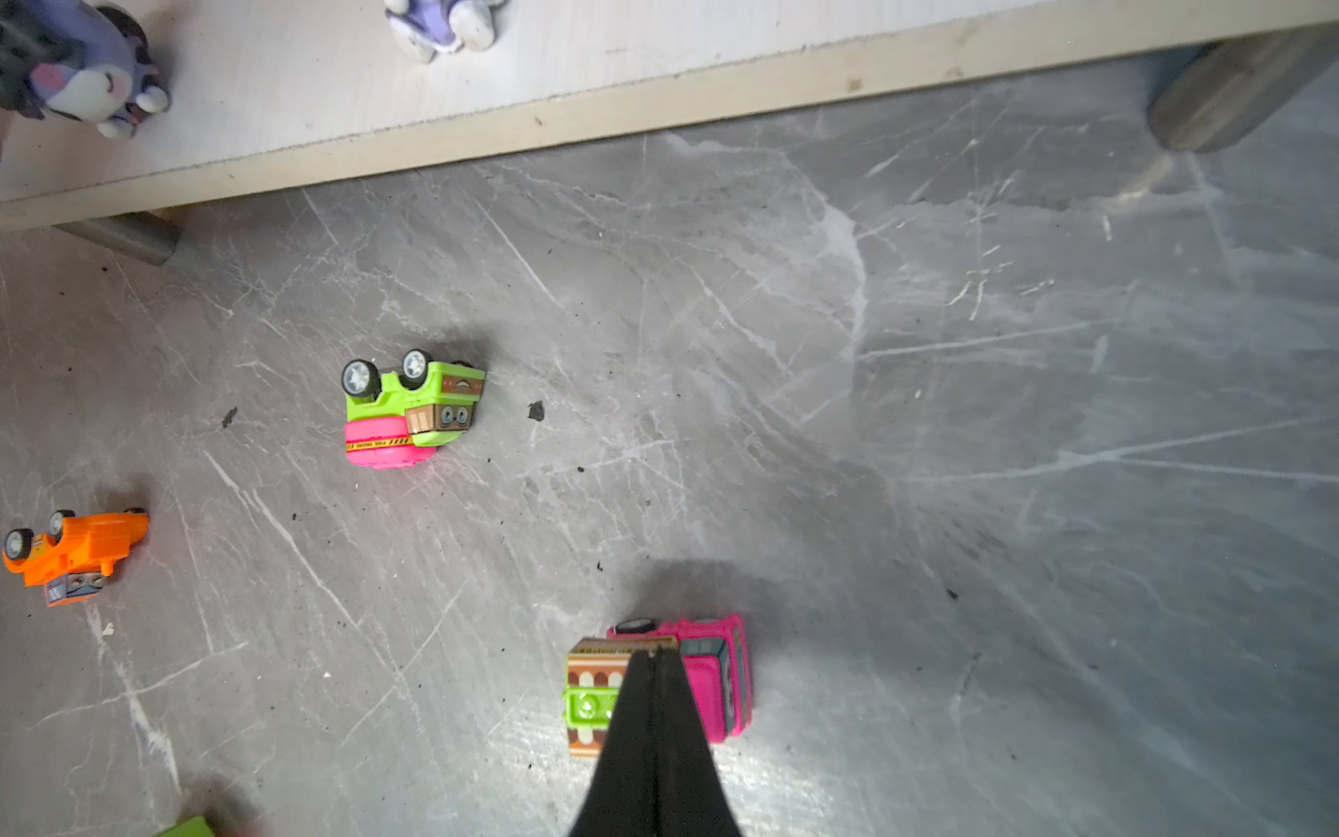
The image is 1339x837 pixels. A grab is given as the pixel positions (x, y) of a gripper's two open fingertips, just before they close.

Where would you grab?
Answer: [[425, 495], [430, 342]]

